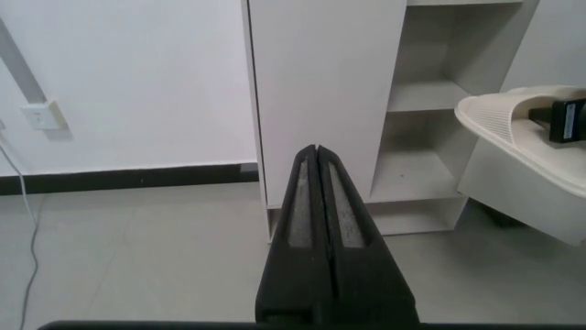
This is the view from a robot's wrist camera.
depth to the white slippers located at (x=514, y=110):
0.37 metres.
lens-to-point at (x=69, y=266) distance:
0.80 metres.
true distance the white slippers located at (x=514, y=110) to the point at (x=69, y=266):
1.04 metres.
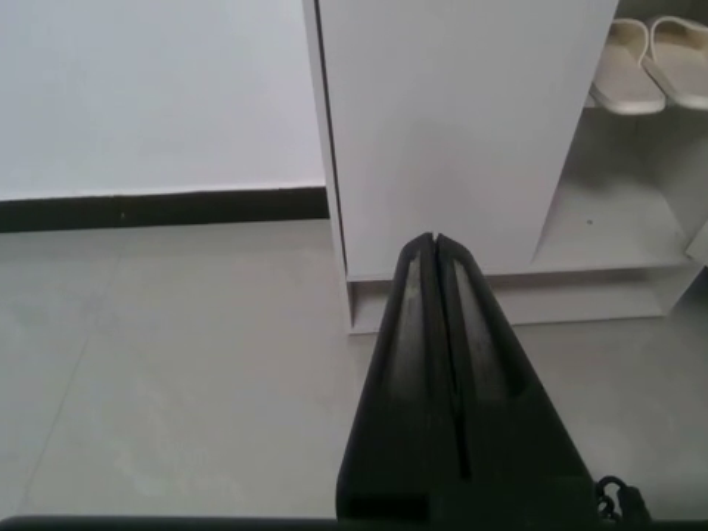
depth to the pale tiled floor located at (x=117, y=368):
0.78 metres.
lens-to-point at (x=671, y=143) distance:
0.70 metres.
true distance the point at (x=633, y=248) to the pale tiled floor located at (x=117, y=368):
0.81 metres.
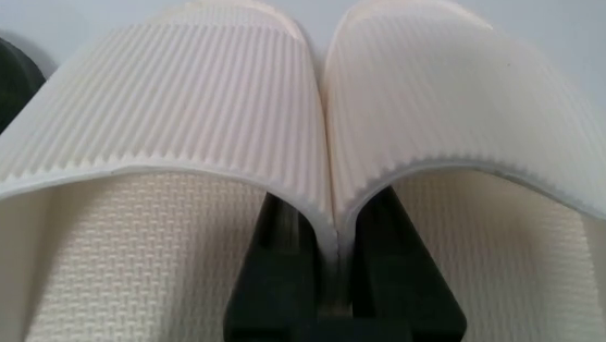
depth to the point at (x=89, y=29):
0.21 metres.
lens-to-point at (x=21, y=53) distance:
0.20 metres.
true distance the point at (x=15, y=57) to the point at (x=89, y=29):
0.04 metres.
